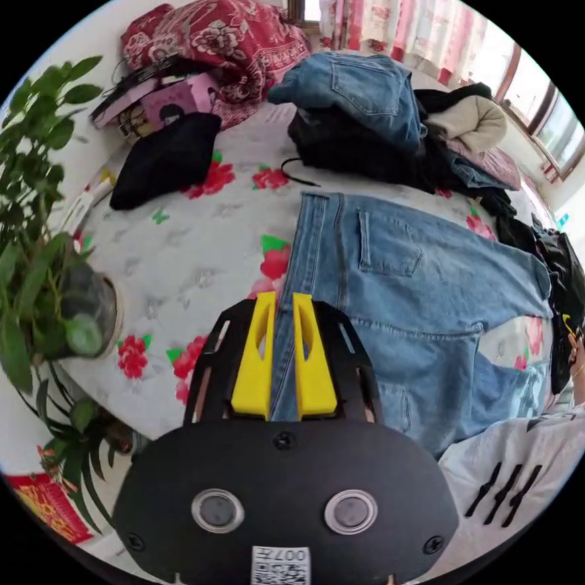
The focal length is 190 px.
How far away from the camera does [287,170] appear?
383 mm

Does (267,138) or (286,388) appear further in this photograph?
(267,138)

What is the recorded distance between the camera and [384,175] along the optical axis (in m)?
0.36

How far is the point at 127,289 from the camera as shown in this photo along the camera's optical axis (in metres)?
0.30

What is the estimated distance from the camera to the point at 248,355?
7.8 cm

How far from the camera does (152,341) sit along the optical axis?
27.0 centimetres

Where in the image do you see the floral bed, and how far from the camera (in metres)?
(187, 263), 0.313 metres

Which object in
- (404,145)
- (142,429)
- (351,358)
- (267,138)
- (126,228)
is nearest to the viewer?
(351,358)

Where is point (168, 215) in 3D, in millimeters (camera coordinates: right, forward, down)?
(-276, 346, -173)

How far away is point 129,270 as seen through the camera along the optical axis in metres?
0.31

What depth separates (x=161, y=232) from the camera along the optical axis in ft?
1.09

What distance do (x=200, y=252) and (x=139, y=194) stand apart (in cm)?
26.4

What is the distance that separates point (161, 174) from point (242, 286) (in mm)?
325

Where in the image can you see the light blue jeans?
(421, 289)

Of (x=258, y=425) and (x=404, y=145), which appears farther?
(x=404, y=145)

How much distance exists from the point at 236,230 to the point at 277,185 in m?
0.14

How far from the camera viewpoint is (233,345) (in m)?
0.08

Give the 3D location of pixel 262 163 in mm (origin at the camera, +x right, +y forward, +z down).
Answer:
(-71, 390, -310)

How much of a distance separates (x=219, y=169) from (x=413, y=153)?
0.47m
